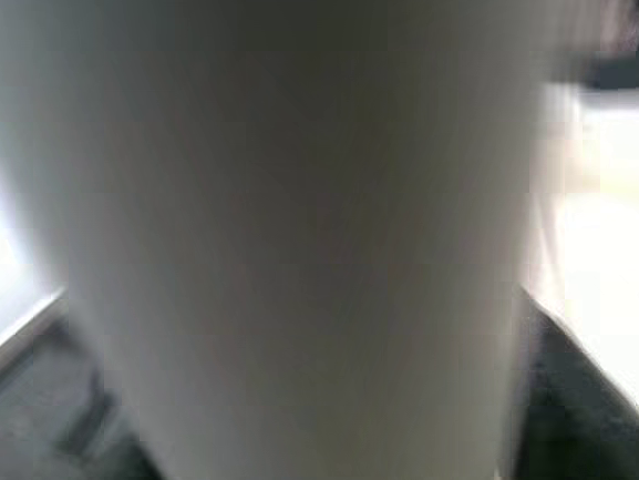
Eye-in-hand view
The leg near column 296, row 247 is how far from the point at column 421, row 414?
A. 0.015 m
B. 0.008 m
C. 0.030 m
C.
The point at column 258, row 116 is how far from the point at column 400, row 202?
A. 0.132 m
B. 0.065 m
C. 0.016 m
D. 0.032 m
C.
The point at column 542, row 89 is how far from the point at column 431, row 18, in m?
0.012 m.
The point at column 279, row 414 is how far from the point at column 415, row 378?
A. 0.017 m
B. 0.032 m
A.
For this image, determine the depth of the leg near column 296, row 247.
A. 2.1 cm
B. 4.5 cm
B.
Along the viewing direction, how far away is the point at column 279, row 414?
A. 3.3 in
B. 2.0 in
B.
